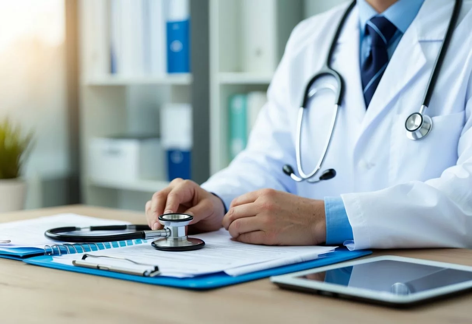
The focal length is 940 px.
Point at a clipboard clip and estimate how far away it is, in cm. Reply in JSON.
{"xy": [116, 268], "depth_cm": 78.7}
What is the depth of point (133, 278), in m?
0.771
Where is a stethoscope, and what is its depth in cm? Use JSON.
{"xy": [143, 233], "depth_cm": 88.0}
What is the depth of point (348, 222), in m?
0.913
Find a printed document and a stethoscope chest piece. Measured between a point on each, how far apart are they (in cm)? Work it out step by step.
Printed document: pixel (204, 257), depth ≈ 82.5 cm
Stethoscope chest piece: pixel (176, 233), depth ≈ 88.3 cm
Offset in the image plane ≈ 3.2 cm
Depth offset = 88.3 − 82.5 = 5.8 cm
Distance = √(offset in the image plane² + depth offset²) = √(3.2² + 5.8²) = 6.6 cm
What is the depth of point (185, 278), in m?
0.762
